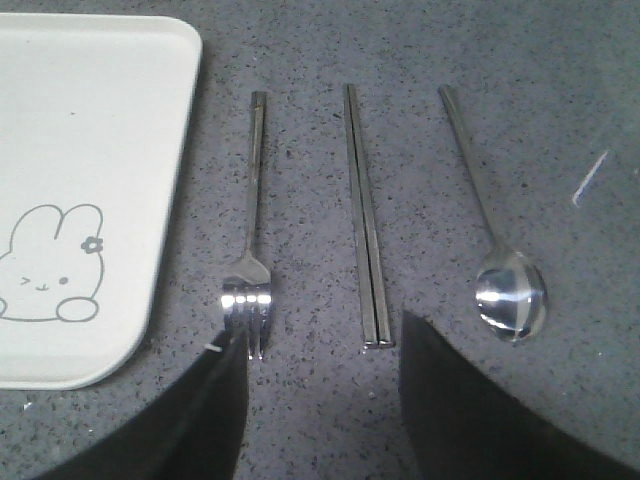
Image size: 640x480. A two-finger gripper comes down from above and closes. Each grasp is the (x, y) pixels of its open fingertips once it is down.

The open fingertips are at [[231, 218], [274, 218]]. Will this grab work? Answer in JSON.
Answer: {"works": true}

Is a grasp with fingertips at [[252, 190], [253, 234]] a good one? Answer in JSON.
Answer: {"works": false, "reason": "too_narrow"}

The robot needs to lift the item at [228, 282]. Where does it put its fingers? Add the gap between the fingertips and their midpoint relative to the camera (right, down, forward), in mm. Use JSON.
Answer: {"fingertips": [[227, 217], [277, 216]], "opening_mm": 28, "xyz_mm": [-36, -6, 280]}

